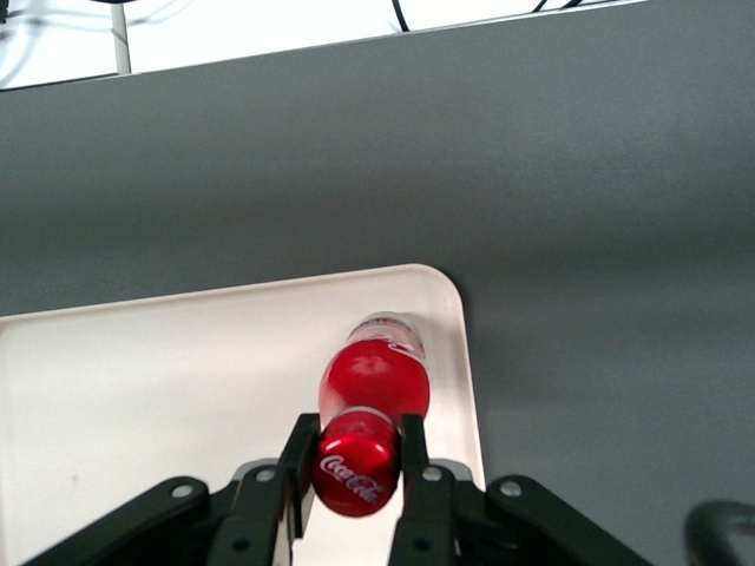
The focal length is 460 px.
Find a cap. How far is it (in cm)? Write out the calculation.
Pixel: (358, 466)
Edge pixels: (346, 514), (370, 408)
Apparent span = sqrt((370 - 346)**2 + (514 - 408)**2) = 109 px
Real span ~ 3.0 cm
Depth = focal length * real span / apparent span = 460 * 3.0 / 109 = 12.7 cm
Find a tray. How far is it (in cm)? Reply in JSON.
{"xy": [135, 394], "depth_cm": 34.2}
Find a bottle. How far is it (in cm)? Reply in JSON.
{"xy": [375, 382], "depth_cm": 17.6}
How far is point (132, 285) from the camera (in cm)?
34.6
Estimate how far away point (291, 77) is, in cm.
34.9
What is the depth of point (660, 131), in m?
0.337
